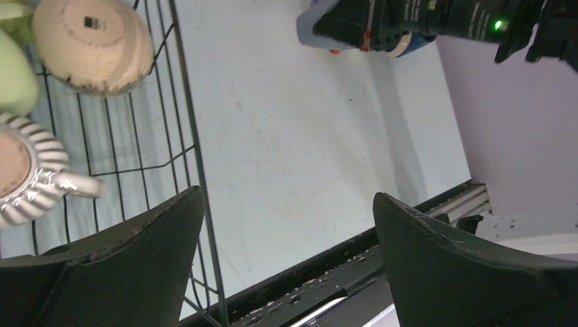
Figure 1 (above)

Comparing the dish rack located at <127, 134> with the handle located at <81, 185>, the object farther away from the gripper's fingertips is the dish rack.
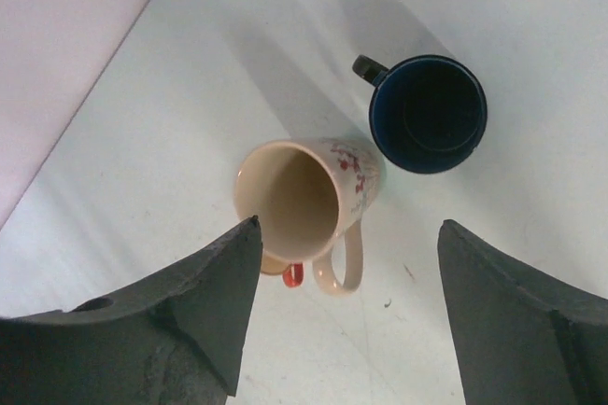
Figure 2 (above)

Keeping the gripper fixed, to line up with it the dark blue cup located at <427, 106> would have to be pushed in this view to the left.
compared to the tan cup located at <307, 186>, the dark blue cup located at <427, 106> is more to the right in this shot.
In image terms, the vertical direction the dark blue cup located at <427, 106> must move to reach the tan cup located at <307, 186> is down.
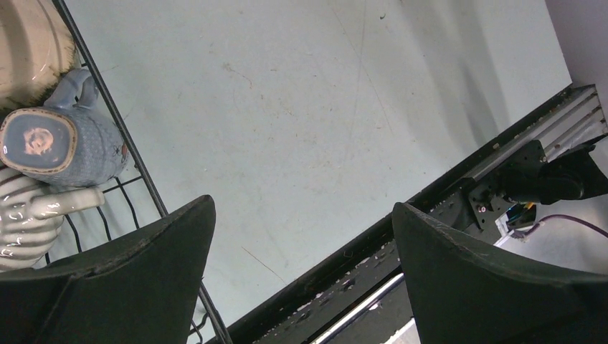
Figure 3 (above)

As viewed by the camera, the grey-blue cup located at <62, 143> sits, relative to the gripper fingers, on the left.
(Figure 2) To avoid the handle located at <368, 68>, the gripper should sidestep left.
